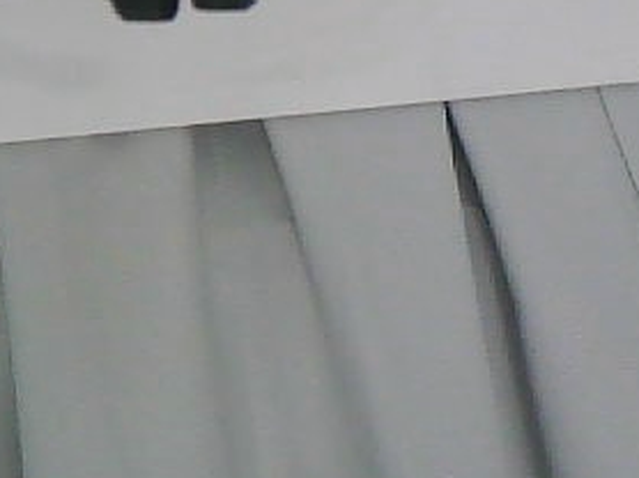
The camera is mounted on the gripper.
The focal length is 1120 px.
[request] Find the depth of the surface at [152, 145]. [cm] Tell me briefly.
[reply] About 67.7 centimeters.
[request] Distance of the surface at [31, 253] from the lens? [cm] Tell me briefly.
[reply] Maybe 63.4 centimeters.
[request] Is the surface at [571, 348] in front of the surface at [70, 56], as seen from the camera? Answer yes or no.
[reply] No
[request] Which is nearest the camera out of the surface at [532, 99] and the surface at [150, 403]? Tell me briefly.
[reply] The nearer one is the surface at [150, 403].
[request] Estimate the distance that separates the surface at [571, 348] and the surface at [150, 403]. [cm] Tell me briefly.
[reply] ~24.2 centimeters
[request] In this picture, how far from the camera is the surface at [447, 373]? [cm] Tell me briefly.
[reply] Maybe 64.6 centimeters.
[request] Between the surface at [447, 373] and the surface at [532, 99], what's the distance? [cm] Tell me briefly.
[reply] Roughly 19.6 centimeters.
